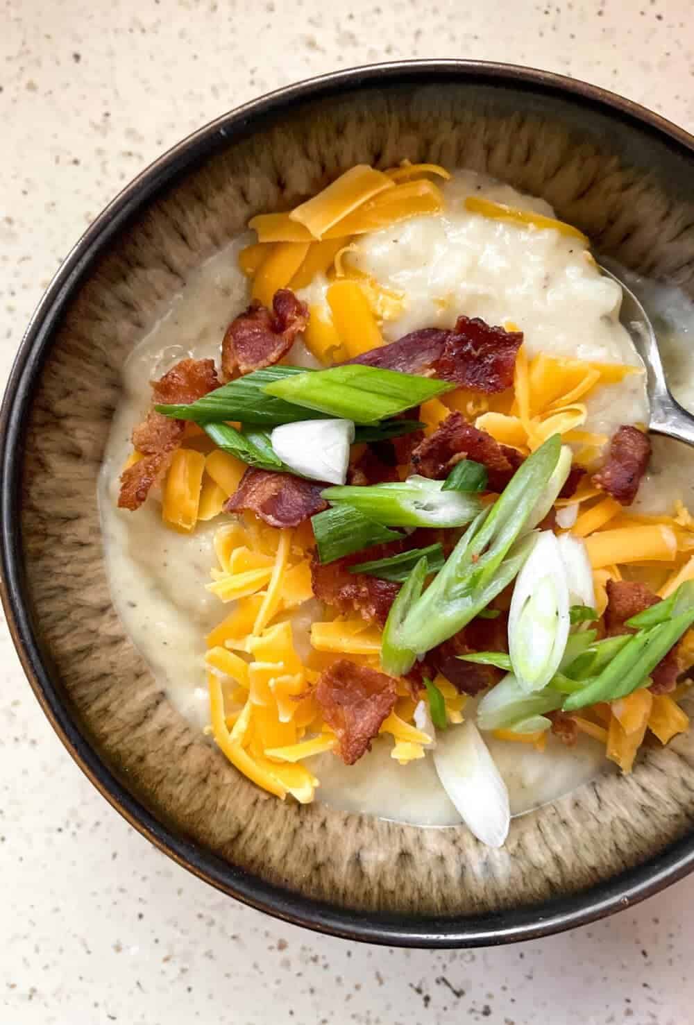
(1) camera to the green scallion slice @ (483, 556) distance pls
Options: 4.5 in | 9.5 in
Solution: 9.5 in
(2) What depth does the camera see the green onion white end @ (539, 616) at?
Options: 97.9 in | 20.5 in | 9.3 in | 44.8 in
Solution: 9.3 in
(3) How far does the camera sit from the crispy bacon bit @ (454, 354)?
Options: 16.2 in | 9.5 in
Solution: 9.5 in
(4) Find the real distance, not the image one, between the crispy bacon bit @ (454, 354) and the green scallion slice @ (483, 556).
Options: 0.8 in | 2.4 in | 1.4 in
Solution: 1.4 in
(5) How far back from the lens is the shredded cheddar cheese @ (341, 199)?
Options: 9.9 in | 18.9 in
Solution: 9.9 in
